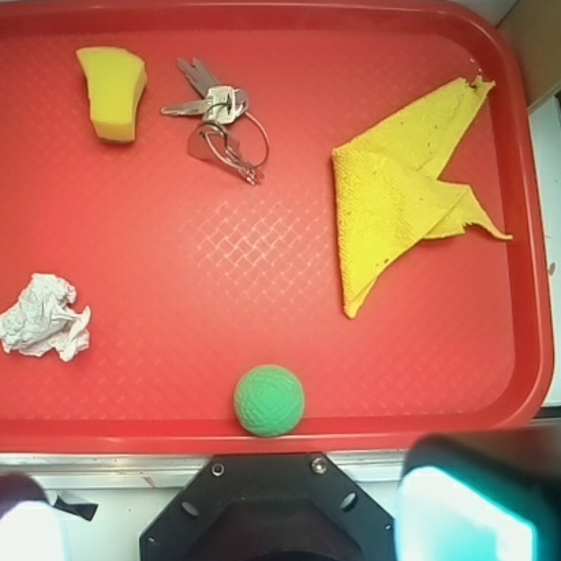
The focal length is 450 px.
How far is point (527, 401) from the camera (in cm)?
30.3
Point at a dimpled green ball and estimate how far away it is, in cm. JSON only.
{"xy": [269, 399], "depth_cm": 28.3}
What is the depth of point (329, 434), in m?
0.296
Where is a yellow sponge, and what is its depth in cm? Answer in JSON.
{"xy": [111, 92], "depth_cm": 31.1}
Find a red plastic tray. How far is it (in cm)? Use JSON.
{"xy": [229, 422], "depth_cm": 30.7}
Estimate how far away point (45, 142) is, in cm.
32.7
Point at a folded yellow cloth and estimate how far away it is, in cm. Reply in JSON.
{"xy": [401, 190], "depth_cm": 32.1}
